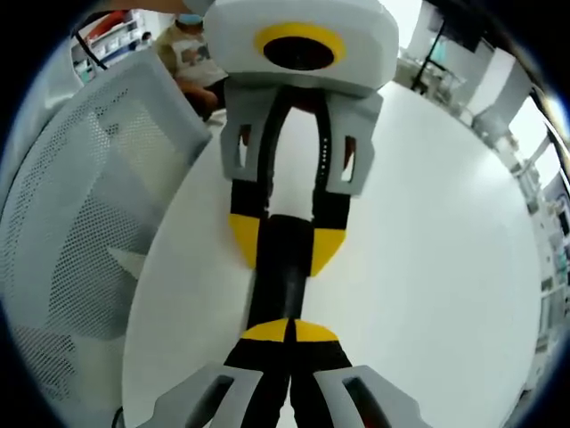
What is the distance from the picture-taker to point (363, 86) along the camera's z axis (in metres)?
0.06

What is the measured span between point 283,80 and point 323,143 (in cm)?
4.3

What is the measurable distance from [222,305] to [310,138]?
205 millimetres

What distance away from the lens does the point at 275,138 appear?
0.364 ft

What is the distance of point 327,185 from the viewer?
10.3cm

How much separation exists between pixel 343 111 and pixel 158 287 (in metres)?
0.19

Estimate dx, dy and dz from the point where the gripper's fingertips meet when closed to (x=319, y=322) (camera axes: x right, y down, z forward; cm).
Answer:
(1.4, 1.9, 0.5)

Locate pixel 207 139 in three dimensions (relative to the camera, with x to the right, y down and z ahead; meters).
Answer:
(-0.103, -0.113, 0.209)

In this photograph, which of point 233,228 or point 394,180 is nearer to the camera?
point 233,228

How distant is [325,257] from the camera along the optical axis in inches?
4.90

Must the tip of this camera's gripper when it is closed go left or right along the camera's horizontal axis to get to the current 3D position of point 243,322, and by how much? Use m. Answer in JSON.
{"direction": "left", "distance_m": 0.045}

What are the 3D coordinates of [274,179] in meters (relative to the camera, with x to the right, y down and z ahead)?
(-0.013, -0.047, 0.184)

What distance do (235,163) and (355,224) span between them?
0.12 metres

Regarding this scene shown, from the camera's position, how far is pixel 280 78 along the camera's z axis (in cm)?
6.9

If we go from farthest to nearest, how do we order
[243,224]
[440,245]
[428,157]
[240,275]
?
[428,157] > [440,245] > [240,275] > [243,224]

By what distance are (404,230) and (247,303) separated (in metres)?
0.17

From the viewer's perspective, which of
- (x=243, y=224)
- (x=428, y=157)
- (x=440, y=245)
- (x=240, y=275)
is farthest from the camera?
(x=428, y=157)

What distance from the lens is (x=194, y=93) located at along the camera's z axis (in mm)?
671

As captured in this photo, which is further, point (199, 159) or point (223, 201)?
point (199, 159)

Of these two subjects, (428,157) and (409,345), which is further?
(428,157)

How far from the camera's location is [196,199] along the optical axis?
16.9 cm

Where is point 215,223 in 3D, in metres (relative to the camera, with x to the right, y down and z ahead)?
(-0.064, -0.003, 0.160)

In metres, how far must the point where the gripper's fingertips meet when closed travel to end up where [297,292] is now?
0.01

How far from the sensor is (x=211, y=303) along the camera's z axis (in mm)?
133

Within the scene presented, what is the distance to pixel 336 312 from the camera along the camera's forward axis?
13.7 centimetres

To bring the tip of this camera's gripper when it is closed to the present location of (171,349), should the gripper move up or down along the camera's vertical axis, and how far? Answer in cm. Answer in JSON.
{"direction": "down", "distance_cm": 4.8}

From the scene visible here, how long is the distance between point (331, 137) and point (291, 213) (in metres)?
0.09
